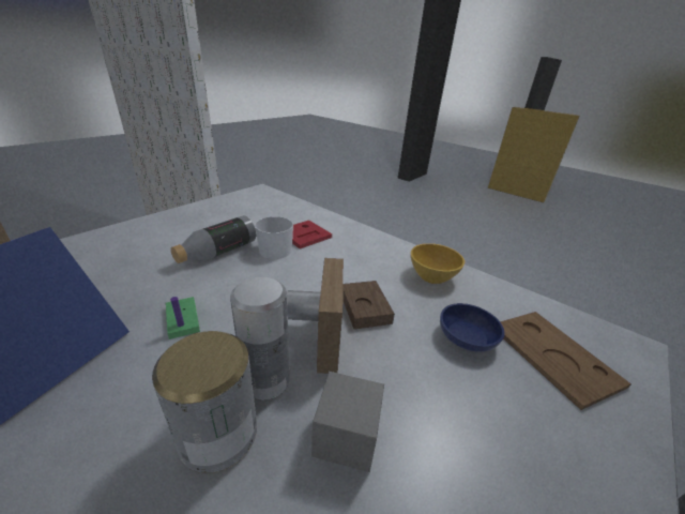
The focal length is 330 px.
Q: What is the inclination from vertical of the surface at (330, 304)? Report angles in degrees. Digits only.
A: 90
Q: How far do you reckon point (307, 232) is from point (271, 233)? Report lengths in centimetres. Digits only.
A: 12.1
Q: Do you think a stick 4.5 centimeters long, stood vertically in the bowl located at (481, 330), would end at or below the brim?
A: nope
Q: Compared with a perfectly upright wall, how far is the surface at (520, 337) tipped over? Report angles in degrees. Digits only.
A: 90
